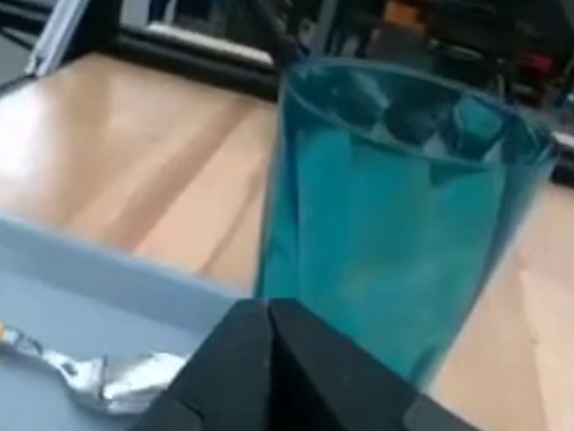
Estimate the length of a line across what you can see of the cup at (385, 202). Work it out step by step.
Real span ~ 7.4 cm
Endpoints: (277, 141), (495, 264)
Span in the image = sqrt((495 - 277)**2 + (264 - 141)**2) = 250 px
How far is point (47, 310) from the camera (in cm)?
36.4
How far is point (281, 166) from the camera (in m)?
0.235
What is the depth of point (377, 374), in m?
0.079
